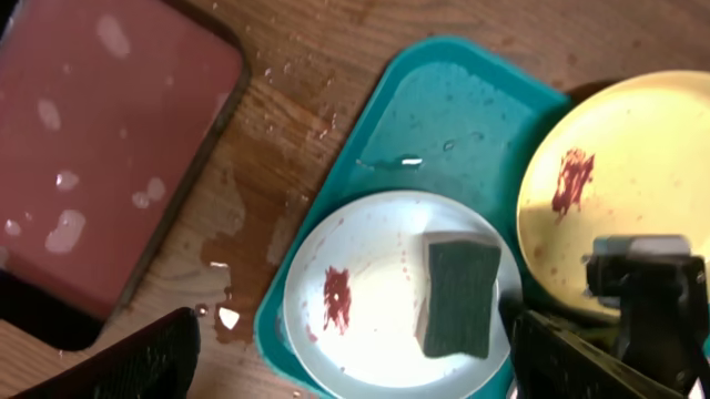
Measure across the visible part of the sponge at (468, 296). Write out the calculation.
Real span ≈ 4.7 cm
Endpoints: (429, 293), (491, 299)
Apparent span = √((491 − 429)² + (299 − 293)²) = 62 px
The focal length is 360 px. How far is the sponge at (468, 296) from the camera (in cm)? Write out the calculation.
Depth = focal length × real span ÷ apparent span = 360 × 4.7 ÷ 62 = 27.3 cm
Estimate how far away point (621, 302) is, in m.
0.184
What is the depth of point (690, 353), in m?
0.177
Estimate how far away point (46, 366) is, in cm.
31.6
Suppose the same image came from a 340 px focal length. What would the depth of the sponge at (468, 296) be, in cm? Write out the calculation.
Depth = focal length × real span ÷ apparent span = 340 × 4.7 ÷ 62 = 25.8 cm
